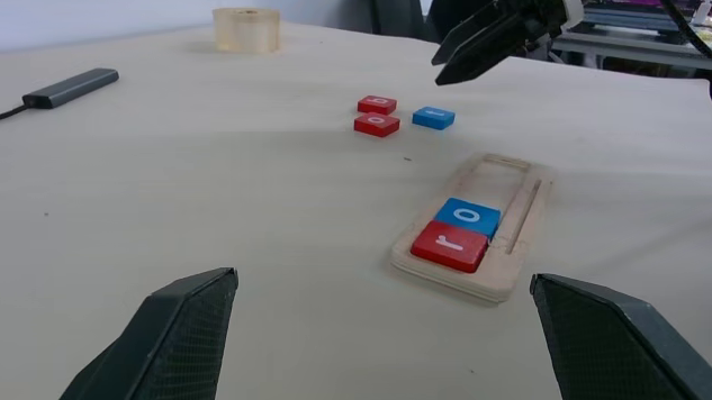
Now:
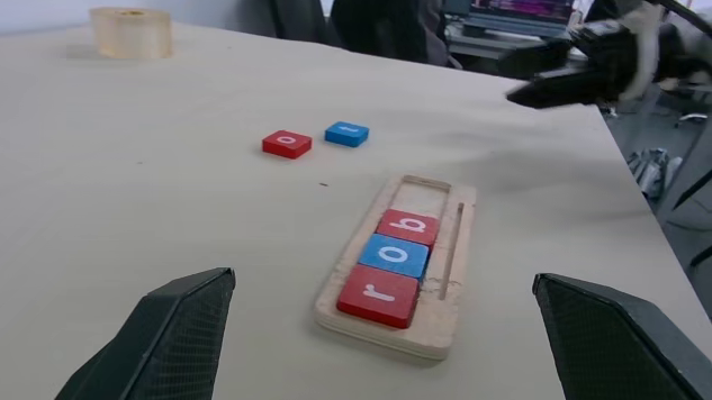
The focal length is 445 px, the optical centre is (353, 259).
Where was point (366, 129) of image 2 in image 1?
[452, 114]
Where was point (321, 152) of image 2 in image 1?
[407, 132]
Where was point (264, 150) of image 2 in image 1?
[355, 128]
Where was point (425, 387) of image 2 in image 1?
[484, 322]
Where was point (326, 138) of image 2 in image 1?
[413, 121]
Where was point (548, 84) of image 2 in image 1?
moved
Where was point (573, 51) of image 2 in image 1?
moved
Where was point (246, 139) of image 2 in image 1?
[341, 119]
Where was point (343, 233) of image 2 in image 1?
[422, 198]
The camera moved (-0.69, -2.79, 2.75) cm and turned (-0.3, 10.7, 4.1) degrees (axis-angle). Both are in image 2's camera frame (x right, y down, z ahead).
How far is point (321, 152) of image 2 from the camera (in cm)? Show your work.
Same point in image 1: (407, 132)
Lens distortion: small
Corrected for the turn = (407, 132) rotated by (0.3, -10.7, -4.1) degrees = (314, 129)
Parallax in y = 129 - 152 = -23 px
Pixels from centre = 129 - 259 = -130 px
Depth = (focal length * move down - pixels from centre * move ahead) / parallax = (445 * (-2.79) - (-130) * 2.75) / (-23) = (-1241.55 - (-357.5)) / (-23) = -884.05 / (-23) = 38.4 cm
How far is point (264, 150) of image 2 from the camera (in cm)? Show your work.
Same point in image 1: (355, 128)
Lens distortion: small
Corrected for the turn = (355, 128) rotated by (0.3, -10.7, -4.1) degrees = (261, 126)
Parallax in y = 126 - 150 = -24 px
Pixels from centre = 126 - 259 = -133 px
Depth = (focal length * move down - pixels from centre * move ahead) / parallax = (445 * (-2.79) - (-133) * 2.75) / (-24) = (-1241.55 - (-365.75)) / (-24) = -875.8 / (-24) = 36.5 cm
